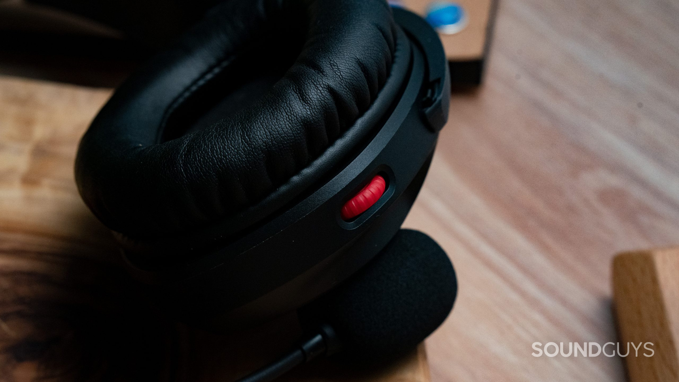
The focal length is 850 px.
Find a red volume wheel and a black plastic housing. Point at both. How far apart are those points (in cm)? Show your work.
Red volume wheel: at (364, 198), depth ~ 21.6 cm
Black plastic housing: at (318, 220), depth ~ 21.1 cm
Difference across the image ~ 1.3 cm
Depth difference = 21.6 - 21.1 = 0.5 cm
Straight-line distance = sqrt(difference across the image**2 + depth difference**2) = sqrt(1.3**2 + 0.5**2) = 1.4 cm
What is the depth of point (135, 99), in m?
0.26
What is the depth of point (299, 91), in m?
0.21
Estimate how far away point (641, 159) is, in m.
0.30
